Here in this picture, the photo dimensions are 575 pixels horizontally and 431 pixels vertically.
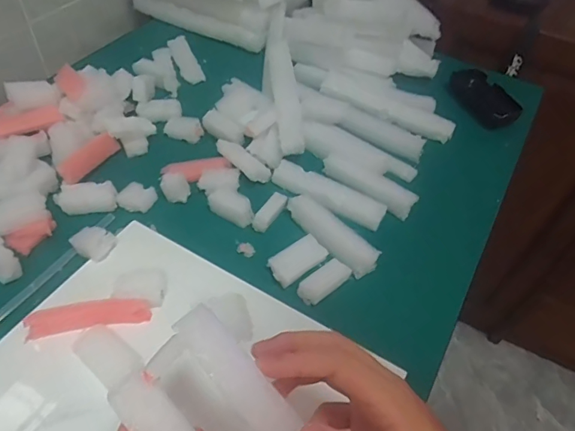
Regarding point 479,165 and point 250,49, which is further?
point 250,49

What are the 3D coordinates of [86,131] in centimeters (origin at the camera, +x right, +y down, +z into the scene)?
(-22.9, -9.6, 52.8)

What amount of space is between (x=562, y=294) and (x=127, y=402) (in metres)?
1.112

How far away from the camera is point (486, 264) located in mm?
1178

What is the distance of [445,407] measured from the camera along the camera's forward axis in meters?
1.129

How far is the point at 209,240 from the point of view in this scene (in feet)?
1.544

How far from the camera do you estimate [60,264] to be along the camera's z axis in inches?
17.53

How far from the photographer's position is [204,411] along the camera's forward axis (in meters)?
0.238

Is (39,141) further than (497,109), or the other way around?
(497,109)

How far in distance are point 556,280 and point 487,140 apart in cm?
63.7

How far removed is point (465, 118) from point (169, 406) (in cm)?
54.5

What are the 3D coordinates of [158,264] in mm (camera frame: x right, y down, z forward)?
(-120, 46, 432)

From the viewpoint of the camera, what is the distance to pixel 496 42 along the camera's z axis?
0.780m

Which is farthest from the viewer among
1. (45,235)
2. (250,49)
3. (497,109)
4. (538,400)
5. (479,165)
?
(538,400)

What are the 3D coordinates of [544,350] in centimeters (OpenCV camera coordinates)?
(67.1, 35.2, 120.9)

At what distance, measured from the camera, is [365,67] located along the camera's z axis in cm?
63.7

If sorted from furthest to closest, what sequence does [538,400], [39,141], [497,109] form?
[538,400], [497,109], [39,141]

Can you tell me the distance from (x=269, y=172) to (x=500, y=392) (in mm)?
969

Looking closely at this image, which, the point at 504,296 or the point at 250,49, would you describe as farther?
the point at 504,296

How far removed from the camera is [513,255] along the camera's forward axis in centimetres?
110.6

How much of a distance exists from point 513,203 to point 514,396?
0.497m

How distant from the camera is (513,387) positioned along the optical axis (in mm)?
1167

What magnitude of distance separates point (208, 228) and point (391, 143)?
25.4cm
